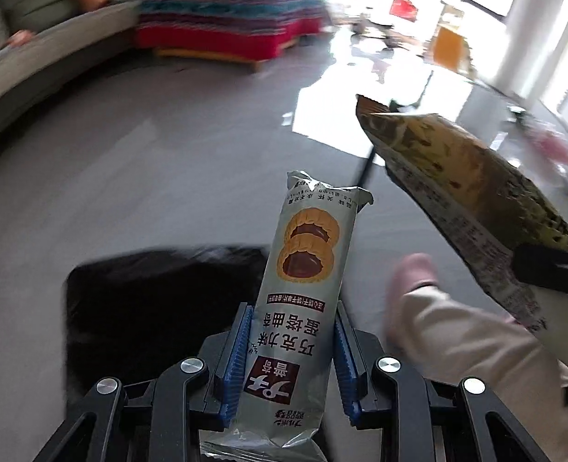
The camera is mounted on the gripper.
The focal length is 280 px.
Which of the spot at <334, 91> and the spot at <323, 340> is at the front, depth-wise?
The spot at <323, 340>
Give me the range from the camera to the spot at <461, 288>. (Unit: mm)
Approx. 658 millimeters
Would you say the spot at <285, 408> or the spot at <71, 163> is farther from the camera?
The spot at <71, 163>
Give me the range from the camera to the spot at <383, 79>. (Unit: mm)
Approx. 1597 millimeters
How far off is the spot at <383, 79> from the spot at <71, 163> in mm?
Approx. 1772 millimeters
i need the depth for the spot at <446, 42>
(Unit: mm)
Approx. 1982 millimeters
